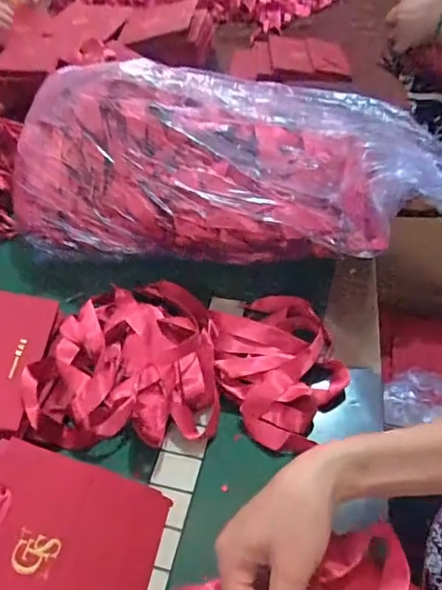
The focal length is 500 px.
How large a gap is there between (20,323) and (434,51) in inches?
31.45

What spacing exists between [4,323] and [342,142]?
379mm

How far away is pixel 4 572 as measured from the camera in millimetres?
332

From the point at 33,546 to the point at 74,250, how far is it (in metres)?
0.321

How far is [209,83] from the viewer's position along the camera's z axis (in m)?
0.538

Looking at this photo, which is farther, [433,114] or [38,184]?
[433,114]

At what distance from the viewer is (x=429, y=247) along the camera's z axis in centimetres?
77.5

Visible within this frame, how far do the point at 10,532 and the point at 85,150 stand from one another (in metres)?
0.353

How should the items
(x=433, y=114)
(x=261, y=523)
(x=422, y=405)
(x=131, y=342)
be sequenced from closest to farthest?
(x=261, y=523)
(x=131, y=342)
(x=422, y=405)
(x=433, y=114)

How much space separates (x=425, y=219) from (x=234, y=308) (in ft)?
1.183

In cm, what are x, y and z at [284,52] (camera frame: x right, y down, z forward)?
(11.3, -43.3, 90.1)

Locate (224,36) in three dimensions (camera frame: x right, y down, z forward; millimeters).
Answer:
(6, -533, 1041)

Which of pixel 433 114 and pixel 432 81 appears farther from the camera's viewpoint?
pixel 432 81

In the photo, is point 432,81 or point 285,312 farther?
point 432,81

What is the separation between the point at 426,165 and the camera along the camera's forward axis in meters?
0.502

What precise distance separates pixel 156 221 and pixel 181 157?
0.068 m

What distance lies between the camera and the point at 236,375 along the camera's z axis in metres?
0.471

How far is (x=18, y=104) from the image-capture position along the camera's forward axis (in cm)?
92.4

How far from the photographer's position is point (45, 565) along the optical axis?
347mm

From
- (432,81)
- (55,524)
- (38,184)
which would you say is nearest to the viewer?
(55,524)

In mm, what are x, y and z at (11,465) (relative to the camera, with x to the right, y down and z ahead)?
(-158, 129, 372)

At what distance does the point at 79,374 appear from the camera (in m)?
0.450

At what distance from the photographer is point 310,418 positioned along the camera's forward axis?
44.3 centimetres
